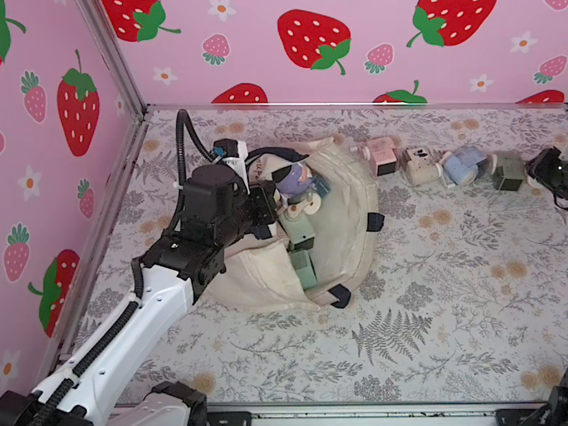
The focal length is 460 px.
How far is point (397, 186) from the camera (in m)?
1.077
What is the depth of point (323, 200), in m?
1.007
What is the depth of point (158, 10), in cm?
105.1
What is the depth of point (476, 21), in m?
1.071
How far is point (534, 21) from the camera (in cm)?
108.6
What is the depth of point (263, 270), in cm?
76.3
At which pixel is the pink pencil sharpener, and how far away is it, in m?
(382, 149), 1.076 m
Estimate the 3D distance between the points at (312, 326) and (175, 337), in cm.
25.5
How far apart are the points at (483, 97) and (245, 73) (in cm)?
64.0
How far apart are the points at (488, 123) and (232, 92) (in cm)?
68.6
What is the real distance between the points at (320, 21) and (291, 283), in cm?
62.0
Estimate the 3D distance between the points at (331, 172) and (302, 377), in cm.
38.3
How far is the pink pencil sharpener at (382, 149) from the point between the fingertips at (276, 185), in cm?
34.0
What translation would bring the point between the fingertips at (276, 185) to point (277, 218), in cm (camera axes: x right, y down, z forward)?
1.3, 4.5, -9.6
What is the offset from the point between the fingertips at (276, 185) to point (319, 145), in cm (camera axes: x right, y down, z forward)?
7.5, -7.2, 5.5
